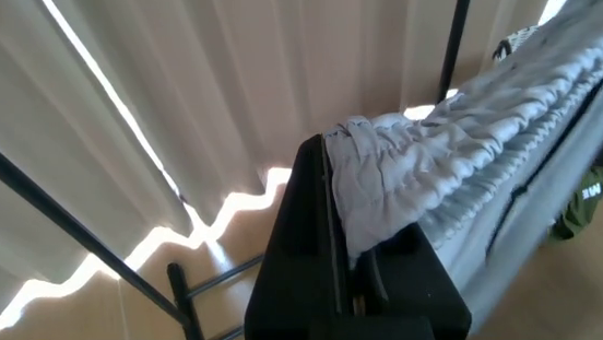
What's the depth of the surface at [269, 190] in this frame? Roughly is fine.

I'd estimate 45 inches.

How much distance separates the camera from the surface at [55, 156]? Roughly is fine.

30 inches.

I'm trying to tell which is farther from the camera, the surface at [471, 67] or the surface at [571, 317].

It would be the surface at [471, 67].

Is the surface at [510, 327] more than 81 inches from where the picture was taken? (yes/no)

No

